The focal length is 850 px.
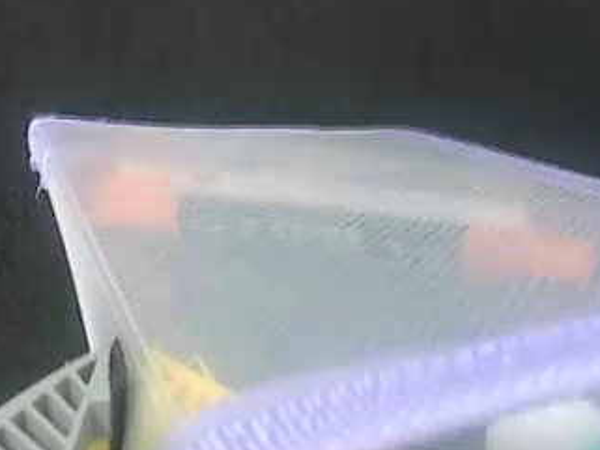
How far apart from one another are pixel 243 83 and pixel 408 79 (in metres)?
0.060

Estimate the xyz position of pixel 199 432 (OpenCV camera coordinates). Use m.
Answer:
(-0.012, 0.024, 0.098)

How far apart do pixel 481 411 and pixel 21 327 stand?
0.200 meters

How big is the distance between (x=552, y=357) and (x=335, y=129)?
0.197 meters

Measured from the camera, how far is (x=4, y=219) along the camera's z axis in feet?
0.901

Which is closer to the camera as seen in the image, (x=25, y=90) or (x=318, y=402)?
(x=318, y=402)

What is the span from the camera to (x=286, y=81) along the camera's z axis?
302 mm

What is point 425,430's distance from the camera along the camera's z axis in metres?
0.107

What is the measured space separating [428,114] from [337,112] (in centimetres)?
3.4

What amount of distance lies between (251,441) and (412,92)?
0.232m

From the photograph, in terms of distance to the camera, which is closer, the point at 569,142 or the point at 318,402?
the point at 318,402

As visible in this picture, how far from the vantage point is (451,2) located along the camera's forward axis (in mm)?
319

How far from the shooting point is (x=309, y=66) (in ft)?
0.999

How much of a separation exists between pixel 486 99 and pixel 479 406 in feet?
0.740

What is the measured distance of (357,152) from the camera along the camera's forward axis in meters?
0.282

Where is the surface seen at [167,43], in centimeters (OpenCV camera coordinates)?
(-4.6, -6.3, 29.3)

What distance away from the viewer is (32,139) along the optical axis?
0.272 meters

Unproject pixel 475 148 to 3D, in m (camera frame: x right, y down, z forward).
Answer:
(0.061, -0.027, 0.308)

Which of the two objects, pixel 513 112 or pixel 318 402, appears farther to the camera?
pixel 513 112

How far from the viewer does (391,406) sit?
4.14 inches

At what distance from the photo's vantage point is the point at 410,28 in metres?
0.315
